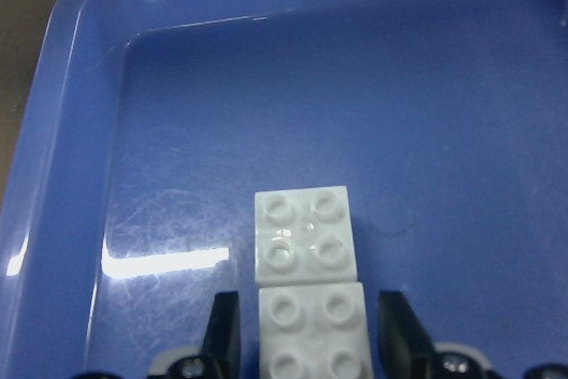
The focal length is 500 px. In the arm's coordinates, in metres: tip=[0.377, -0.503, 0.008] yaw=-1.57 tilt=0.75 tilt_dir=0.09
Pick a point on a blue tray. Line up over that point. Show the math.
Blue tray: pixel (55, 204)
Spot straight below the gripper: (308, 320)
Gap right in the picture ≈ -0.089 m
Gap up in the picture ≈ 0.043 m
Picture right, in the arm's axes = (cos(yaw), sin(yaw)) = (cos(-1.57), sin(-1.57)) = (0.001, -1.000)
Picture up, in the arm's axes = (-sin(yaw), cos(yaw)) = (1.000, 0.001)
Move = gap right * picture right + gap up * picture up = -0.089 * (0.001, -1.000) + 0.043 * (1.000, 0.001) = (0.043, 0.089) m
Goal = tip + move = (0.377, -0.503) + (0.043, 0.089) = (0.420, -0.414) m
Length of the move = sqrt(0.043^2 + 0.089^2) = 0.099 m
Lined up before moving (within 0.02 m)? 0.099 >= 0.02, so no
